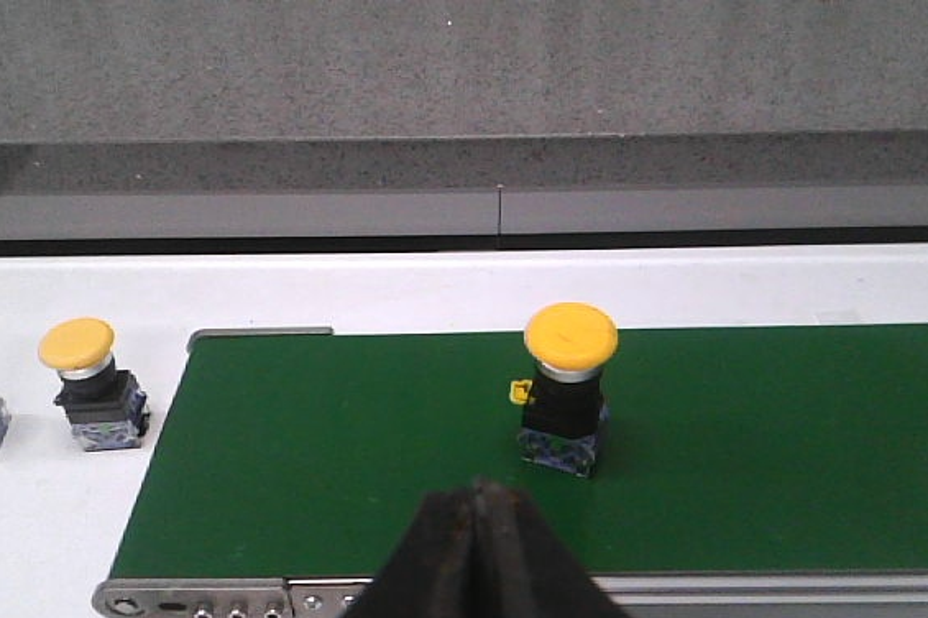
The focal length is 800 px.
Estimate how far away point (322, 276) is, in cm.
58.6
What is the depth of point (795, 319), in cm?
54.2
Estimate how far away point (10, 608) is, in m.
0.401
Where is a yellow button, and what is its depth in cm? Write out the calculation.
Location: (570, 336)
Endpoints: (526, 336), (616, 336)
Span in the image = 616 - 526 = 90 px
Actual span ≈ 3.7 cm
Distance from the camera = focal length × actual span / span in the image = 800 × 3.7 / 90 = 32.9 cm
